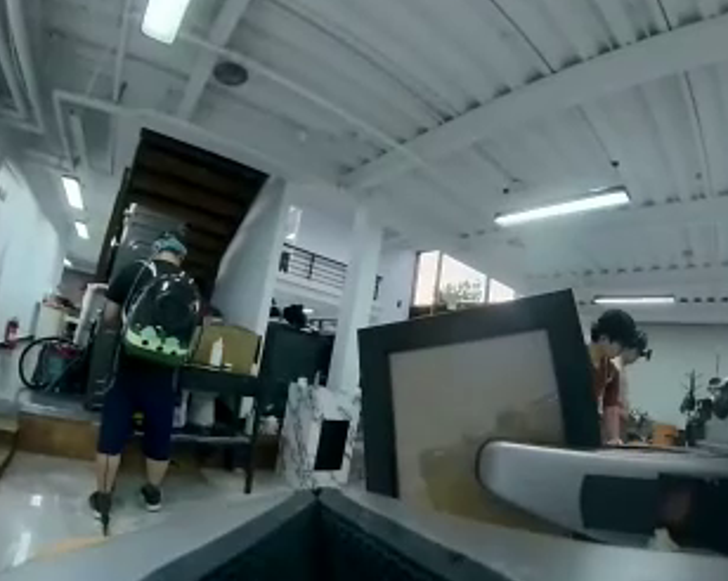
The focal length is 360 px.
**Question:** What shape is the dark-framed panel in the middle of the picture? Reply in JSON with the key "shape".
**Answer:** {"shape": "rectangular"}

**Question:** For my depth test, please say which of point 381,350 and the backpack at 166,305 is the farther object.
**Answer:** The backpack at 166,305.

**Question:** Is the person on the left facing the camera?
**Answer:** No, the person on the left has their back to the camera.

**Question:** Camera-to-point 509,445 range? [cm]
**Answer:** 14 centimeters.

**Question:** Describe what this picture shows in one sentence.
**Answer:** It shows a bright indoor workspace with a white ceiling, where one person stands with their back to the camera near a staircase and others are partly hidden behind a dark-framed panel on the right.

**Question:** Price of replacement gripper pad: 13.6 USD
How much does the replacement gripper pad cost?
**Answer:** The replacement gripper pad costs 13.6 USD.

